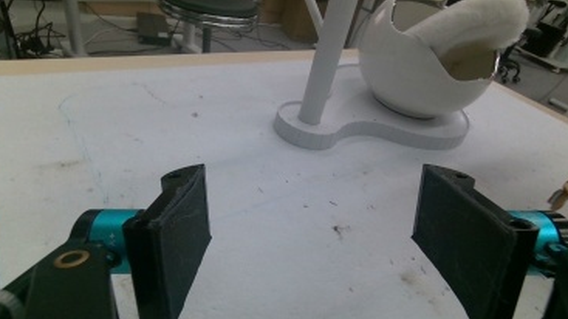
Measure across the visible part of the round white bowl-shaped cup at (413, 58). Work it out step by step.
Actual span ≈ 12.3 cm
Opposite edges: (368, 23), (471, 103)
Apparent span = √((471 − 368)² + (103 − 23)²) = 130 px
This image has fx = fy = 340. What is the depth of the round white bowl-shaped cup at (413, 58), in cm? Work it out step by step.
Distance = focal length × actual span ÷ apparent span = 340 × 12.3 ÷ 130 = 32.2 cm
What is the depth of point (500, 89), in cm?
55.8
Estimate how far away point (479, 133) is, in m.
0.39
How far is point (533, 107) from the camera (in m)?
0.51
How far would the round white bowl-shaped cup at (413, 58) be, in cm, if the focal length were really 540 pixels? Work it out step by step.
Distance = focal length × actual span ÷ apparent span = 540 × 12.3 ÷ 130 = 51.1 cm
